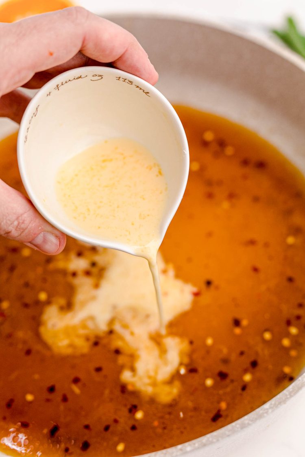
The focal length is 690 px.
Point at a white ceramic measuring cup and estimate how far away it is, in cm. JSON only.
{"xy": [91, 124], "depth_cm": 32.1}
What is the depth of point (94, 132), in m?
0.322
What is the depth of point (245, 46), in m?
0.389
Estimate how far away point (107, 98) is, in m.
0.313
